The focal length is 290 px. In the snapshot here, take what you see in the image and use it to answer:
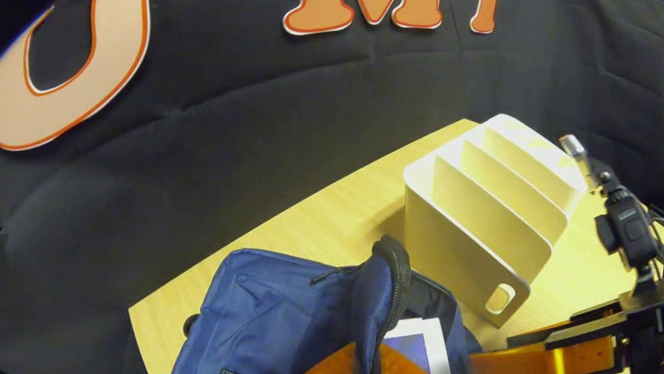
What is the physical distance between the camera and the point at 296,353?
0.25 meters

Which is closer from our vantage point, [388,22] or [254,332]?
[254,332]

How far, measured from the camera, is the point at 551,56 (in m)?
0.68

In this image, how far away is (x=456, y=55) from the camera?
22.62 inches

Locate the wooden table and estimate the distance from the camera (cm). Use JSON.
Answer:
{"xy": [326, 225], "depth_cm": 53.1}

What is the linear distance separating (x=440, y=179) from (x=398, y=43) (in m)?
0.32

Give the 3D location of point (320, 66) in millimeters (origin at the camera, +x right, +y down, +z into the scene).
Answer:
(-23, -221, 416)

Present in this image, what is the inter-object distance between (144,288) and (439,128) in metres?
0.85

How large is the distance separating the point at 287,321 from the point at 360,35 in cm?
49.7

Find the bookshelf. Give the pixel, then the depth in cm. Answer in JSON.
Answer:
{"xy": [493, 216], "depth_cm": 35.3}

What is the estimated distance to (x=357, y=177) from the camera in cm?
63.5

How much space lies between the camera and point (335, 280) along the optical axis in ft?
1.08

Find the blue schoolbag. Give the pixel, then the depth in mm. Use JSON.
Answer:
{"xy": [255, 335], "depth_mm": 268}

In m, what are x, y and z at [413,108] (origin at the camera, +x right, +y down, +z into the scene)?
(0.190, -0.220, 0.640)

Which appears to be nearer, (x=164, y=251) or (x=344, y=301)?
(x=344, y=301)

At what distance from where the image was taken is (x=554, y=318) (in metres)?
0.29

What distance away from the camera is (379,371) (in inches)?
3.62

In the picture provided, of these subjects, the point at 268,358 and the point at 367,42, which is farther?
the point at 367,42

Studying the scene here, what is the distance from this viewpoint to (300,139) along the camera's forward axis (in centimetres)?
48.6

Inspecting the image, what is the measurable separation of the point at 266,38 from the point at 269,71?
0.189ft
